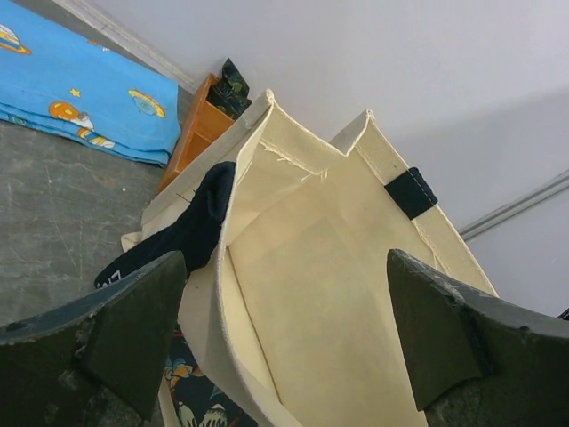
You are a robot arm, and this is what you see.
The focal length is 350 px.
**Question:** From the wrist camera, does the navy handle at pixel (191,231) show up left or right of the gripper?
**Answer:** left

**Question:** In the approach direction, what's the distance between the fingertips and the navy handle at pixel (191,231) in cm? No need to be exact. Just the number.
**Answer:** 3

